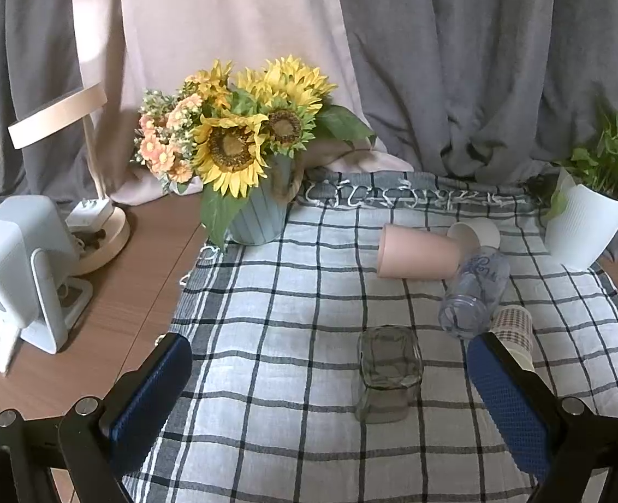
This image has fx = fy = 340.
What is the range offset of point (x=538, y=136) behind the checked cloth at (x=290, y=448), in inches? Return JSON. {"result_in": 9.4}
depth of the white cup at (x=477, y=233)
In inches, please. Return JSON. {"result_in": 16.8}
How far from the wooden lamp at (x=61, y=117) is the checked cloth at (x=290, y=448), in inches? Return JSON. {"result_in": 19.8}
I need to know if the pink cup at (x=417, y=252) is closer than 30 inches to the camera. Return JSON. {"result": true}
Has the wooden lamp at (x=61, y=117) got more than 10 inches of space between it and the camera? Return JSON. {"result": true}
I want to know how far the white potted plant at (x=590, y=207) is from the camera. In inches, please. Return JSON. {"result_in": 14.2}
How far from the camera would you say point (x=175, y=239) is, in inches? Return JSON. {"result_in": 21.9}
